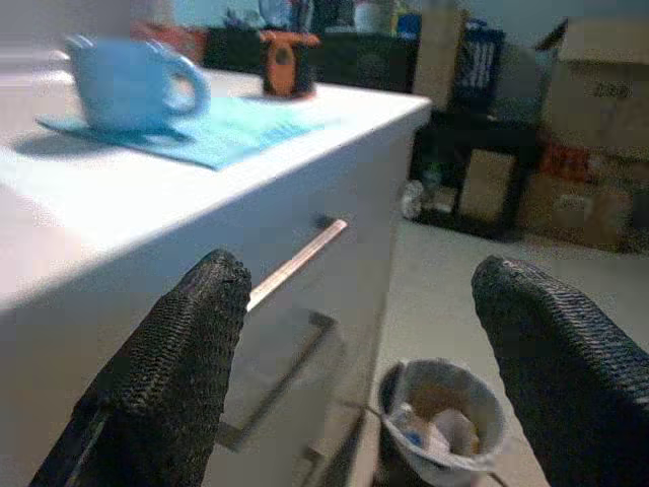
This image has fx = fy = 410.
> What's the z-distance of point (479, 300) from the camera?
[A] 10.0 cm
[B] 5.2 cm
A
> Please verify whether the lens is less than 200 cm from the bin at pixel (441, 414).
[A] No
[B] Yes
B
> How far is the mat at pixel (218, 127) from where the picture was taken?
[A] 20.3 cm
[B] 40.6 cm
B
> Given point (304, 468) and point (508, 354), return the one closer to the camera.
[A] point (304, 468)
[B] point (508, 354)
B
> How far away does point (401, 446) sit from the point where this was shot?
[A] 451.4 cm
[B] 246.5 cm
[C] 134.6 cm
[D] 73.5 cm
D
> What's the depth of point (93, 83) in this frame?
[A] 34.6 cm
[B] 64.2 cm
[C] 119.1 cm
A
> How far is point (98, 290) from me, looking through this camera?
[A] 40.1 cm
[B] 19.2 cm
B
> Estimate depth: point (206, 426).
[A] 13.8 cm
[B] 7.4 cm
B
